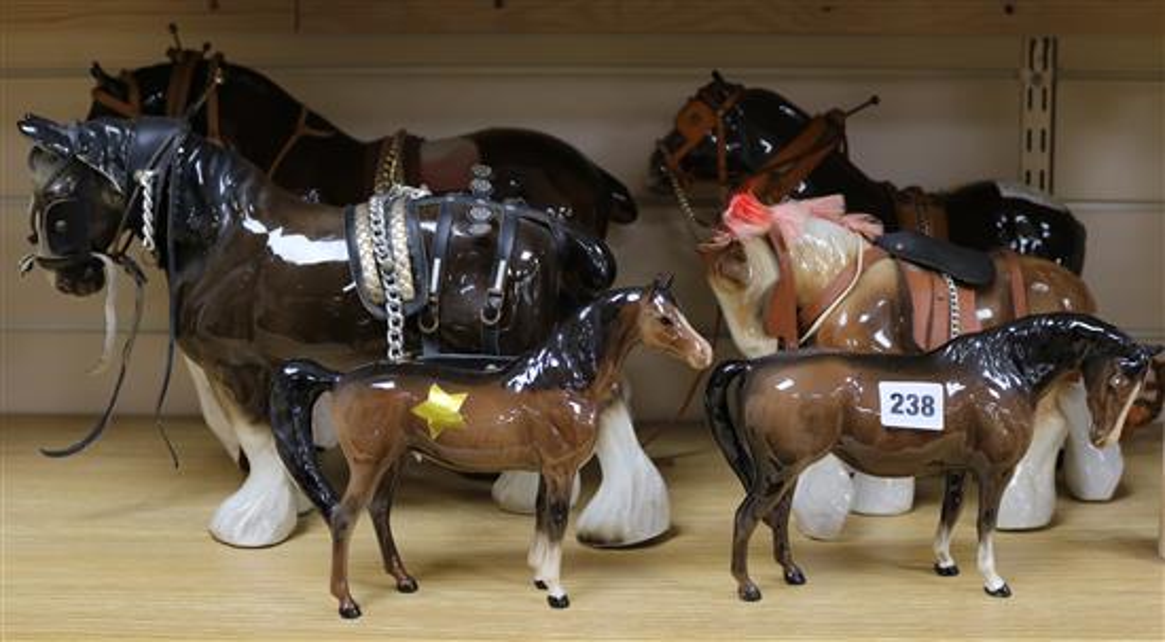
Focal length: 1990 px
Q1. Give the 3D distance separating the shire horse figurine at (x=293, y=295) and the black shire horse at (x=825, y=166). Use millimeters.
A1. about 397mm

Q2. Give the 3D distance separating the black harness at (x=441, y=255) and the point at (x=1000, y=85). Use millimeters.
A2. about 509mm

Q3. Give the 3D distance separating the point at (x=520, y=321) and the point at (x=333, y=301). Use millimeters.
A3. about 107mm

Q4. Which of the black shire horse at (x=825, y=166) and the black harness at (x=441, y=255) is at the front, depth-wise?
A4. the black harness

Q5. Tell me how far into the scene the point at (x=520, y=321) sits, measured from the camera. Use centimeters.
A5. about 113cm

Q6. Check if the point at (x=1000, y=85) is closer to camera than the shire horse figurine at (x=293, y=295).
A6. no

